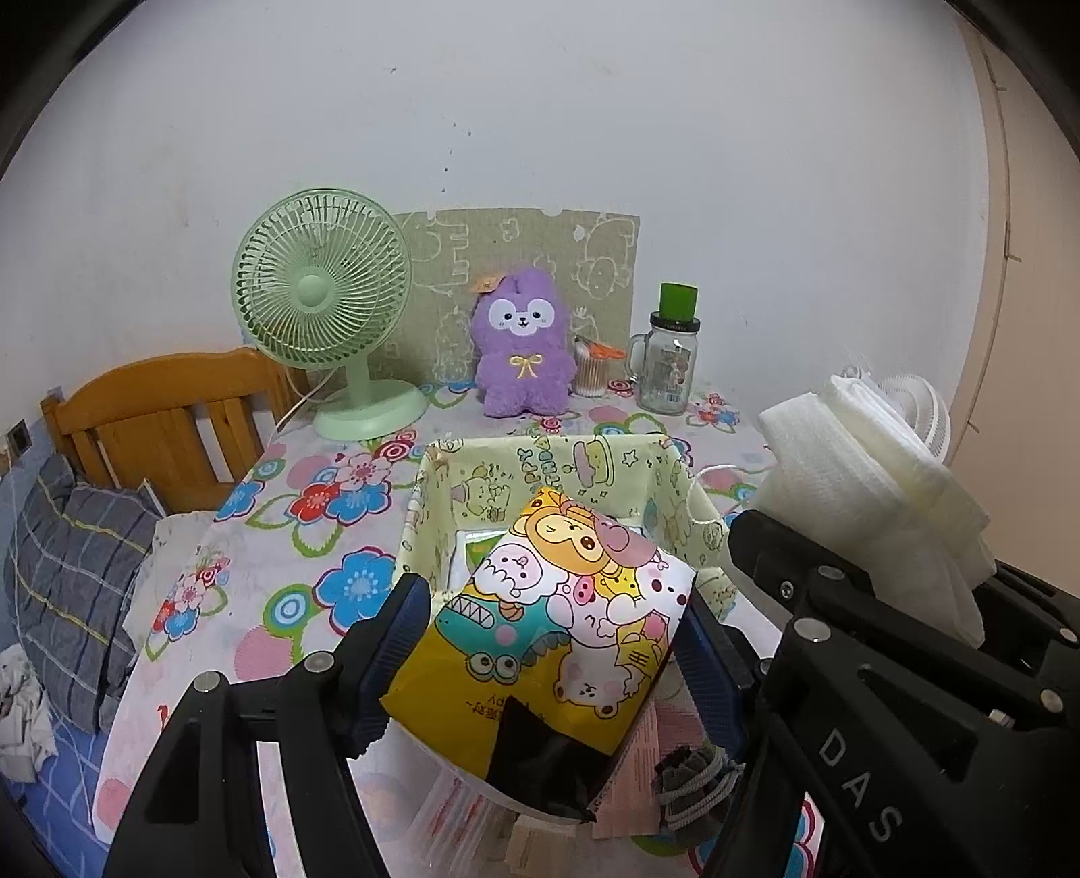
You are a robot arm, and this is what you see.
the purple plush how wide
I need it in cm. Digits only.
Answer:
12.2
If you stretched a string from the cartoon-printed tissue pack at (564, 623) straight to the purple plush at (526, 370), how long would it be? I need it in cm. Digits only.
Answer:
48.2
Out of the cartoon-printed tissue pack at (564, 623) and the green fan, which is closer in?
Answer:
cartoon-printed tissue pack
What's the depth of the purple plush in this frame? I need it in cm. Digits only.
Answer:
53.8
